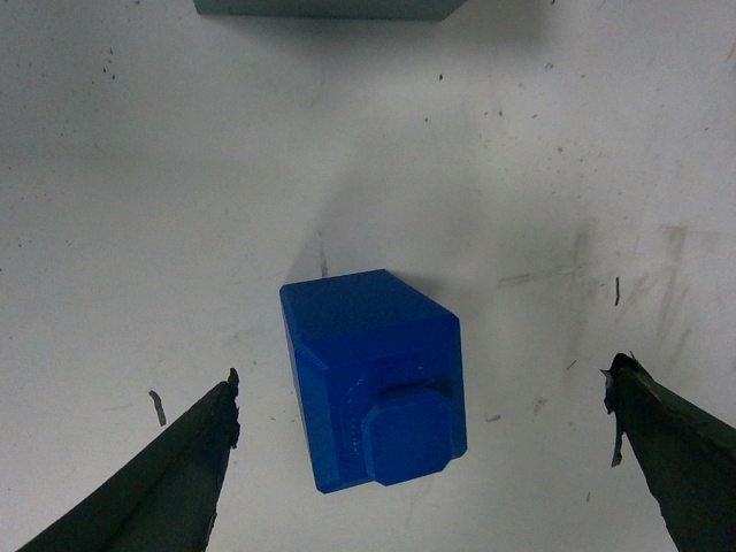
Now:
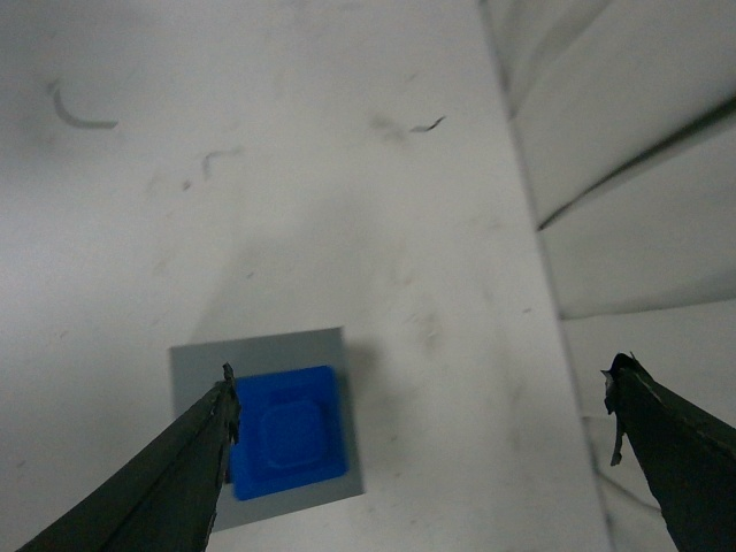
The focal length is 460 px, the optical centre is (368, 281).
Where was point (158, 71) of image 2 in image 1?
out of view
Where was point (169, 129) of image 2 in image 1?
out of view
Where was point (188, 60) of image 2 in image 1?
out of view
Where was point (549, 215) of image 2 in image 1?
out of view
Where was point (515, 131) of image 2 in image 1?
out of view
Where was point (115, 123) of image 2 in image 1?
out of view
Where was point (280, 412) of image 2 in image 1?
moved
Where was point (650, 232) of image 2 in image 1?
out of view
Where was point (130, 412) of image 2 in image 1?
out of view
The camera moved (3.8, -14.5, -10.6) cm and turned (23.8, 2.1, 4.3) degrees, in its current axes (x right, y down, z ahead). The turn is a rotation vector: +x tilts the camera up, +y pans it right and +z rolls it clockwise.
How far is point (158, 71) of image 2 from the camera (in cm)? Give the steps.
Same point in image 1: out of view, so can't triangulate
Depth ≈ 32.2 cm
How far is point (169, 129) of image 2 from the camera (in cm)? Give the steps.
Same point in image 1: out of view, so can't triangulate
Depth ≈ 31.4 cm
